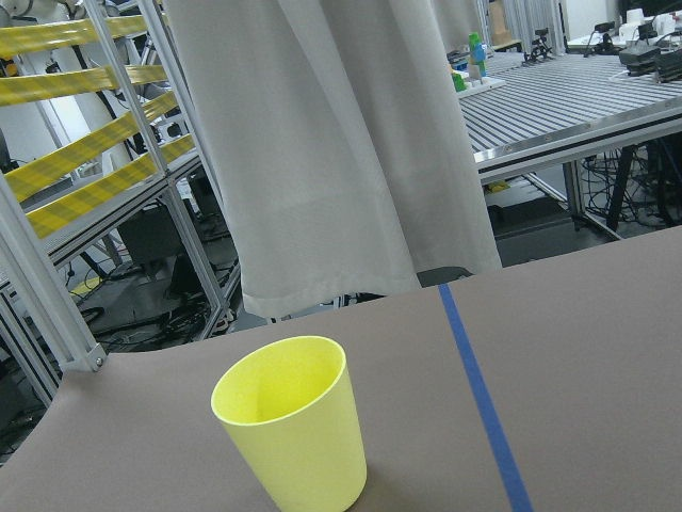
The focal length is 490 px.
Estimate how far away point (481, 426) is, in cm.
32.0
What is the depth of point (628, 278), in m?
0.420
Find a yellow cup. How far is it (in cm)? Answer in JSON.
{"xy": [282, 402], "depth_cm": 31.0}
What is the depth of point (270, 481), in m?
0.271
